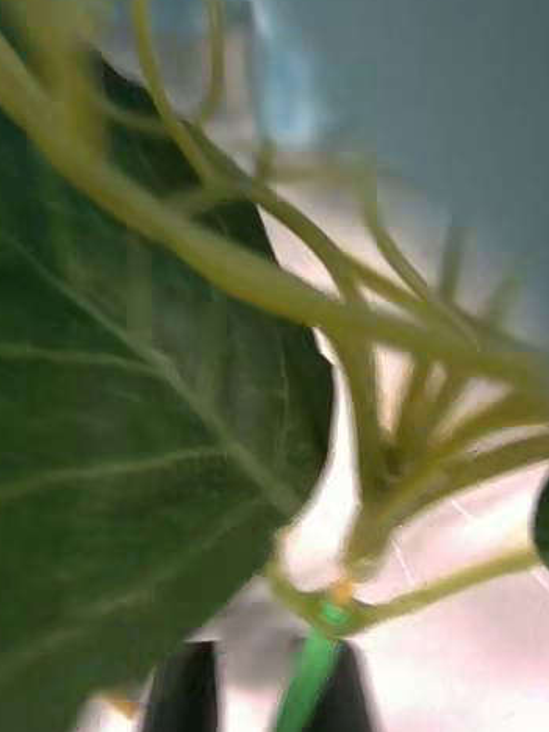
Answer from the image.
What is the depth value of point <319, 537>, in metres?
0.099 m or so.
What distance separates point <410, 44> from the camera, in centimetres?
That's 7.1 cm.
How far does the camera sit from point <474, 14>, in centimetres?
Point <474, 14> sits about 6.9 cm away.
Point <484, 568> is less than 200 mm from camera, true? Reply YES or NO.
YES
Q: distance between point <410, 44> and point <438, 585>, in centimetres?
About 8.0 cm, straight-line.
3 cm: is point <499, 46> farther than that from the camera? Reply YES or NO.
YES
